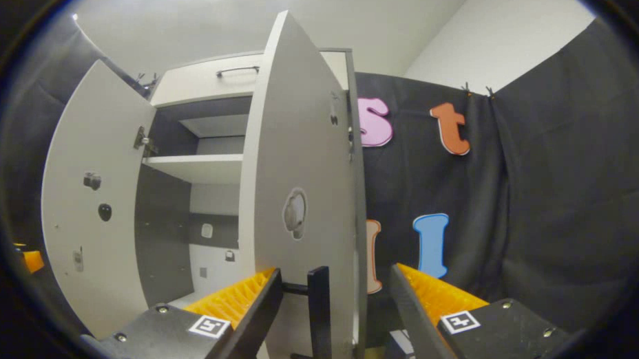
If you measured straight from the point at (338,126) to the point at (361,148) with a ruler, what would you get (centimetres)?
My estimate is 7.4 cm.
Please tell me the depth of the point at (434,45) as seen from the camera. (Unit: centimetres)
Estimated at 130.1 cm.
Which is nearer to the camera, would you say: the point at (338,126) or the point at (494,252)?
Pretty sure it's the point at (338,126).
camera distance: the point at (338,78) less than the point at (483,203)? Answer yes or no.
Yes.
What distance separates the point at (167,188) from the camera (centimetres)?
Close to 54.3 cm.
Where along the depth axis is the point at (361,148), counting from the camera (centimetres)?
It's 41.4 cm away.
